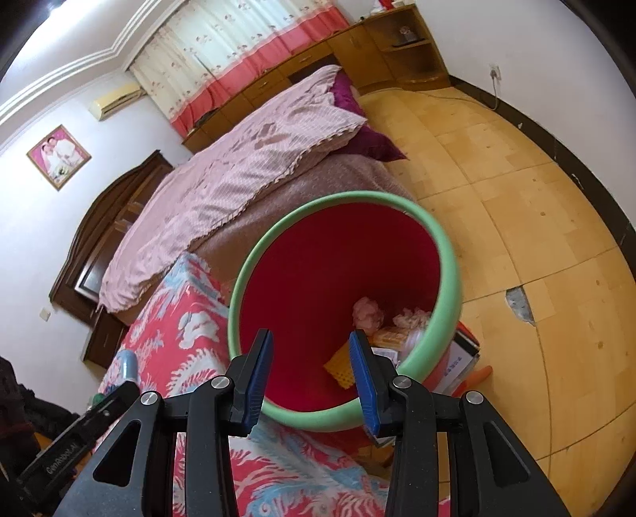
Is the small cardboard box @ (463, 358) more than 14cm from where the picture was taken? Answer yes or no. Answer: yes
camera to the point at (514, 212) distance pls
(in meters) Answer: 0.638
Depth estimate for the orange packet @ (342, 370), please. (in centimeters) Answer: 36.9
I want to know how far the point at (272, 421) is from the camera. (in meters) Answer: 0.186
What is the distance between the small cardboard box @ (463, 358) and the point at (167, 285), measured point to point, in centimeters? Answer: 53.0
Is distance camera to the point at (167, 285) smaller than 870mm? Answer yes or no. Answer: yes
